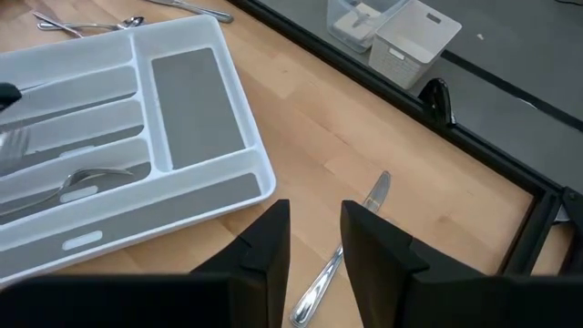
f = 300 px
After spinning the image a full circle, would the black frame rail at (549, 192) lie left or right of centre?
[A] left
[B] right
B
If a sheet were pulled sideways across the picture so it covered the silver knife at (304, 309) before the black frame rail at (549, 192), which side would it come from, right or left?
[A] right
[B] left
B
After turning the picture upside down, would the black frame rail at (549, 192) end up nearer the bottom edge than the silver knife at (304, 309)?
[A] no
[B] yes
B
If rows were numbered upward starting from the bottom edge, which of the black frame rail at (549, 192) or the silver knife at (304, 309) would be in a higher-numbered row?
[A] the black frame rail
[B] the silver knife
A
